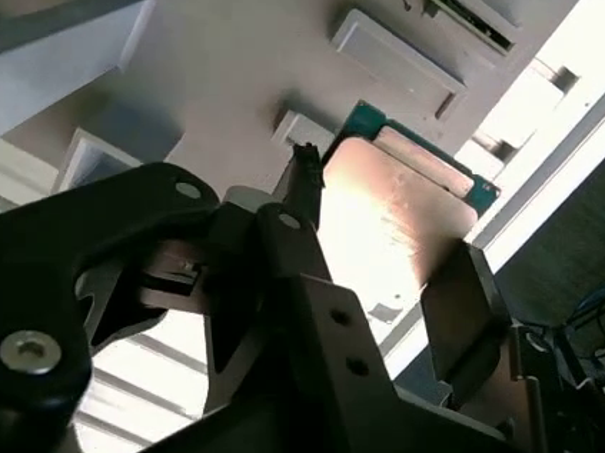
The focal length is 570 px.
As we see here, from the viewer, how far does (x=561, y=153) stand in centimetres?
25.8

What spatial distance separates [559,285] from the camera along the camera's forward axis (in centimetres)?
123.5

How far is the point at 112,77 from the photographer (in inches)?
9.94

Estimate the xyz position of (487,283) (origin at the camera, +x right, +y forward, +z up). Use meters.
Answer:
(0.046, 0.138, -0.014)

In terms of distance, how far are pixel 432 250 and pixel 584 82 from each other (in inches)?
5.58

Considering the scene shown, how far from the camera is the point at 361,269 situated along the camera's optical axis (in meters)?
0.159

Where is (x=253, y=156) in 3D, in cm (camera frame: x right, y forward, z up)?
(-2.2, 26.4, 3.2)

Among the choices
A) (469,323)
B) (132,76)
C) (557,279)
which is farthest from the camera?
(557,279)

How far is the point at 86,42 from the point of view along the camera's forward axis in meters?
0.193

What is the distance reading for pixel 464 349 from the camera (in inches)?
5.10

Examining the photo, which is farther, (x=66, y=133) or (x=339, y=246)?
(x=66, y=133)

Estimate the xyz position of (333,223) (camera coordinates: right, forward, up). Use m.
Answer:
(0.009, 0.152, 0.001)

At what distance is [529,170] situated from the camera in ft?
0.866

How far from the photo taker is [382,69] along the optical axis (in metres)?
0.227

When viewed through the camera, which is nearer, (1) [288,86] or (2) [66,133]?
(1) [288,86]

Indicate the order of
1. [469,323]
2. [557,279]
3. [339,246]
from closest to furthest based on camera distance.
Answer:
[469,323] < [339,246] < [557,279]

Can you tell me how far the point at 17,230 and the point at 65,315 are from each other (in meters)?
0.018

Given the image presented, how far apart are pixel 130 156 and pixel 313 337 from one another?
0.166 m

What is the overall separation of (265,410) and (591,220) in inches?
48.76

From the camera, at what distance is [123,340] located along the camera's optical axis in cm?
33.0

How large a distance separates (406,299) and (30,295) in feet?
0.363

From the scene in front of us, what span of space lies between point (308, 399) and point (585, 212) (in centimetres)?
122.1

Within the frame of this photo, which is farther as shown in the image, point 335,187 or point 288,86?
point 288,86
